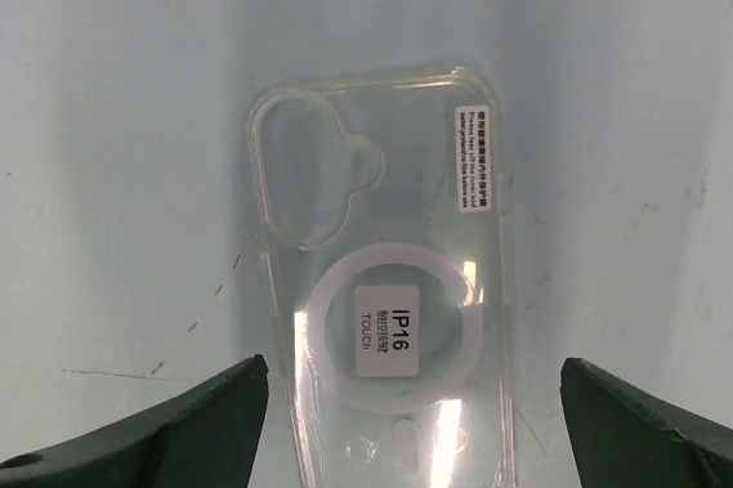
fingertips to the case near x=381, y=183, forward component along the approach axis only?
Around 0.049 m
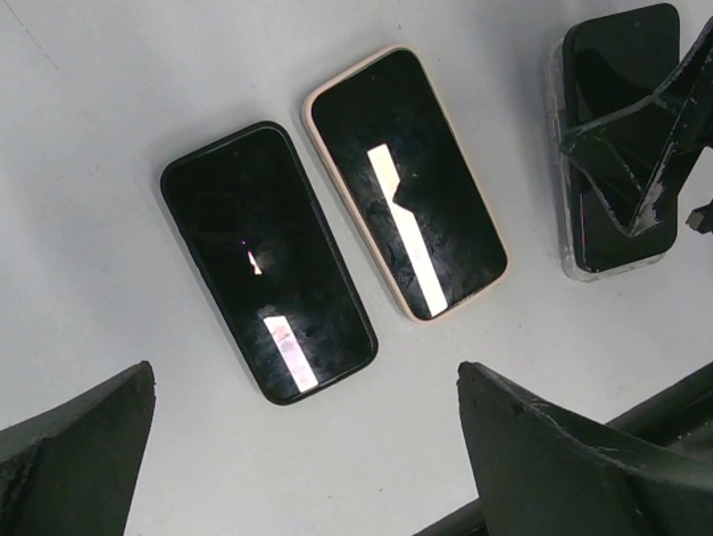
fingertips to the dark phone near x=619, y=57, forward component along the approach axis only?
Around 0.224 m
